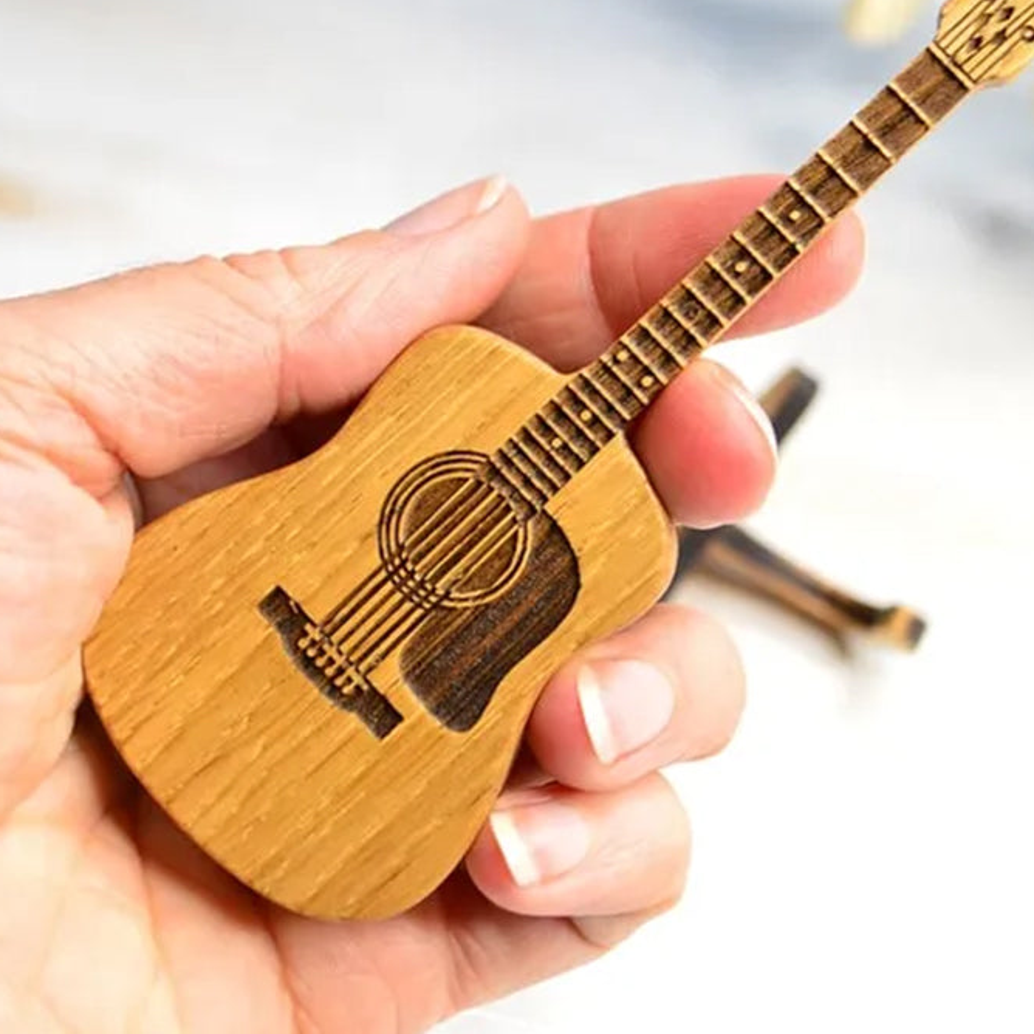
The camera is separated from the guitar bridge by 10.4 in.
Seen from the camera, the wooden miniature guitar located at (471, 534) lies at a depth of 10.3 in.
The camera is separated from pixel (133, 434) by 10.8 in.
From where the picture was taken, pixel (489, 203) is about 11.2 in away.
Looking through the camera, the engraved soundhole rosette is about 10.3 in away.
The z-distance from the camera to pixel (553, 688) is 10.5 in.
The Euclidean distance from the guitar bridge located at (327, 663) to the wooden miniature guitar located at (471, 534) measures 0.8 in.
